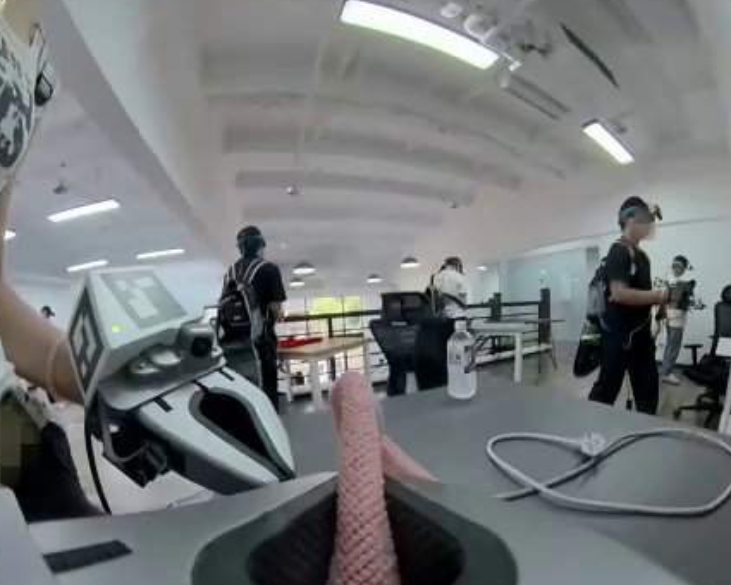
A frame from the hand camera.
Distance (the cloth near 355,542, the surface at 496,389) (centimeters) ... 76
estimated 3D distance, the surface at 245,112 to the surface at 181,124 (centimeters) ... 114
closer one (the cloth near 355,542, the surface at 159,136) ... cloth near 355,542
